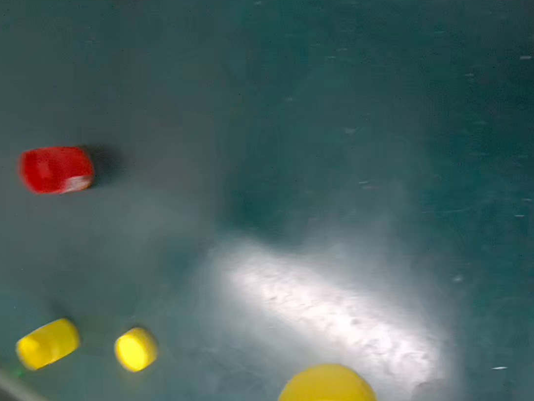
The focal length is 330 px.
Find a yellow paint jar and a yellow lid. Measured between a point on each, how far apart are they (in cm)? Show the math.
Yellow paint jar: at (51, 341), depth: about 30.7 cm
Yellow lid: at (136, 348), depth: about 29.1 cm
Difference across the image: about 8.8 cm
Depth difference = 30.7 - 29.1 = 1.6 cm
Straight-line distance = sqrt(difference across the image^2 + depth difference^2) = sqrt(8.8^2 + 1.6^2) = 8.9 cm
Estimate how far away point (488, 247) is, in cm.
18.9
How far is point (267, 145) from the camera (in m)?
0.22
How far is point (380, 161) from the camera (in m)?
0.20
